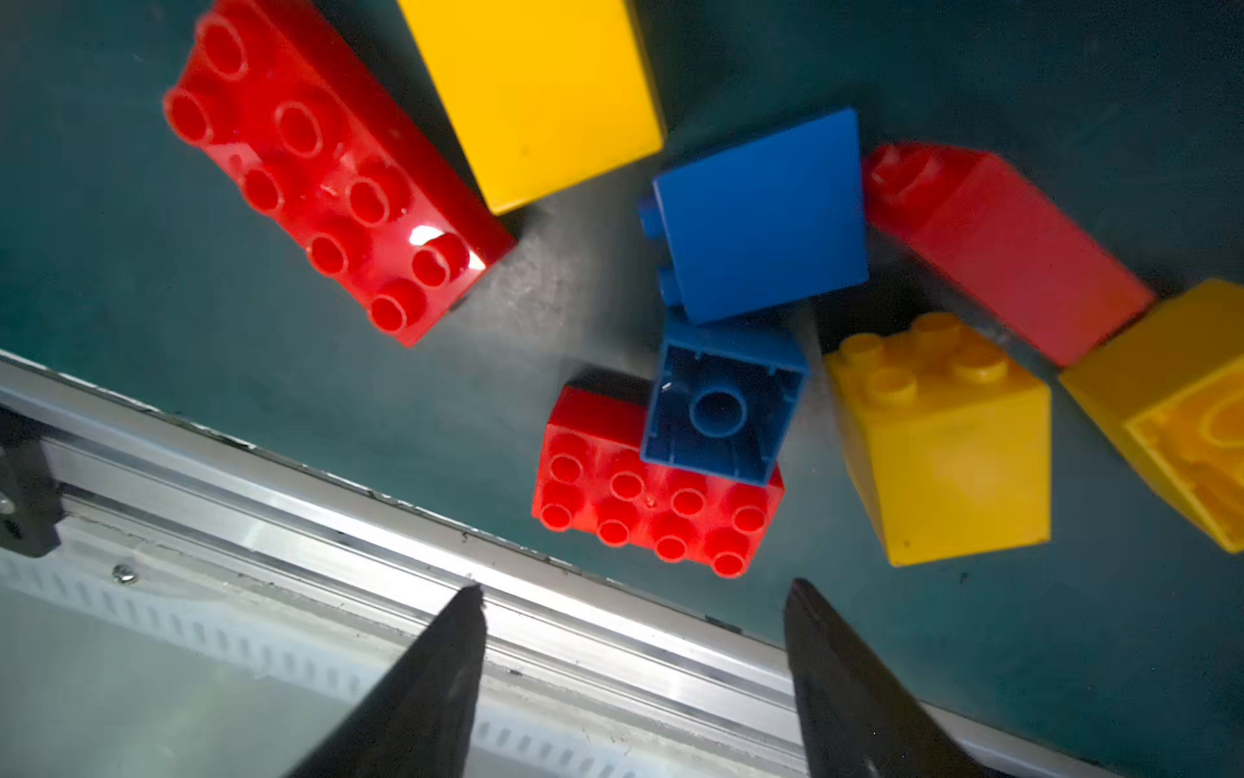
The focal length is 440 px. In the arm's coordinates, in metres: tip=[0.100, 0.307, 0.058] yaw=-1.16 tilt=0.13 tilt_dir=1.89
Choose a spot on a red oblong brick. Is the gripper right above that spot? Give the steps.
Red oblong brick: pixel (656, 501)
Going straight down, the gripper lands at: (632, 514)
Offset right in the picture ≈ 0.006 m
Offset up in the picture ≈ 0.003 m
Picture right, in the arm's axes = (cos(yaw), sin(yaw)) = (cos(-1.16), sin(-1.16)) = (0.399, -0.917)
Picture up, in the arm's axes = (-sin(yaw), cos(yaw)) = (0.917, 0.399)
Move = offset right × picture right + offset up × picture up = 0.006 × (0.399, -0.917) + 0.003 × (0.917, 0.399) = (0.005, -0.004) m
New position = tip + move = (0.100, 0.307) + (0.005, -0.004) = (0.105, 0.303) m
Length of the move = √(0.005² + (-0.004)²) = 0.006 m
Lined up (within 0.02 m)? 0.006 < 0.02, so yes
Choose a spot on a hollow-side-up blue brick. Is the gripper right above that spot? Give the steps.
Hollow-side-up blue brick: pixel (723, 404)
Going straight down, the gripper lands at: (632, 514)
Offset right in the picture ≈ 0.021 m
Offset up in the picture ≈ 0.032 m
Picture right, in the arm's axes = (cos(yaw), sin(yaw)) = (cos(-1.16), sin(-1.16)) = (0.399, -0.917)
Picture up, in the arm's axes = (-sin(yaw), cos(yaw)) = (0.917, 0.399)
Move = offset right × picture right + offset up × picture up = 0.021 × (0.399, -0.917) + 0.032 × (0.917, 0.399) = (0.038, -0.006) m
New position = tip + move = (0.100, 0.307) + (0.038, -0.006) = (0.138, 0.301) m
Length of the move = √(0.038² + (-0.006)²) = 0.038 m
Lined up (within 0.02 m)? 0.038 ≥ 0.02, so no
